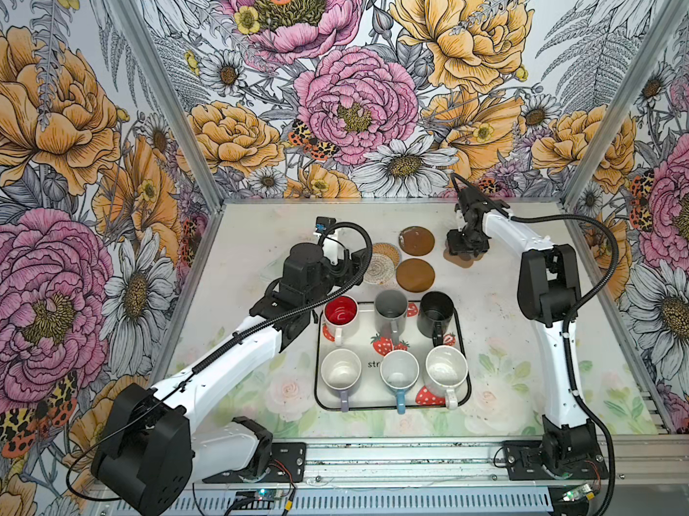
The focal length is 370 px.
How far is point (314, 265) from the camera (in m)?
0.615
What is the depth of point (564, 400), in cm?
65.8
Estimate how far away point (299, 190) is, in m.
1.265
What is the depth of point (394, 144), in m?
1.121
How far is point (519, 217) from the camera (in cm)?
75.9
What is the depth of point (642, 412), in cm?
81.9
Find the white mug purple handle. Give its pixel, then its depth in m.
(341, 369), 0.866 m
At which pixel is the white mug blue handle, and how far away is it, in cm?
(400, 372), 86.5 cm
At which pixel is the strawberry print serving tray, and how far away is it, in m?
(369, 371), 0.878 m
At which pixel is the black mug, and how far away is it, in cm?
(435, 312), 94.8 cm
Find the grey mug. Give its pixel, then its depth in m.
(390, 307), 0.910 m
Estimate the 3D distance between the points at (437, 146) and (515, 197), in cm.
36.9
